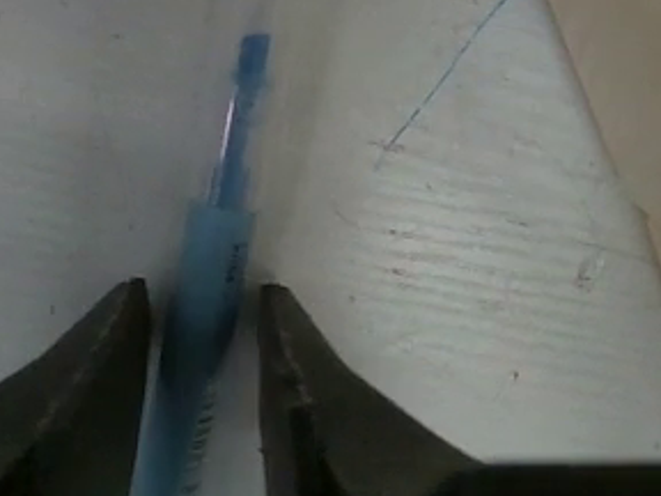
deeper object, point (177, 58) vs point (455, 425): Point (455, 425)
camera proximity point (143, 164) vs point (251, 465): Point (143, 164)
the blue pen seen at (196, 405) observed depth: 15.2 cm
camera depth of point (210, 223): 13.9 cm
point (540, 56) depth value: 14.1 cm
d(point (251, 465), the blue pen seen at (196, 405)): 1.8 cm
distance point (131, 462) to point (210, 223): 4.0 cm
Distance (point (540, 56), point (177, 58)): 5.6 cm
